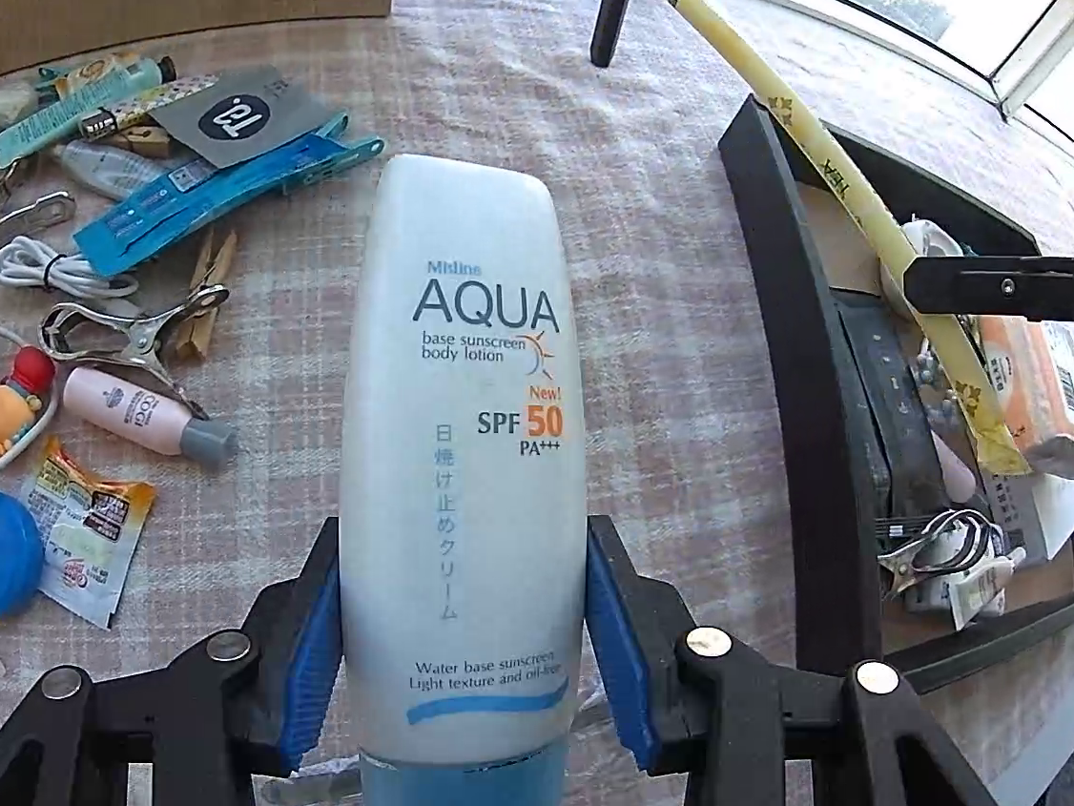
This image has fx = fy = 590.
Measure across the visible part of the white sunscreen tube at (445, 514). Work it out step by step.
Physical span ≈ 4.4 cm
Endpoints: (340, 514), (587, 514)
Span in pixels = 587 − 340 = 247 px
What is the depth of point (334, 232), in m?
0.253
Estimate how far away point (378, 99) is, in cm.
29.4
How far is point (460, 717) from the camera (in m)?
0.087
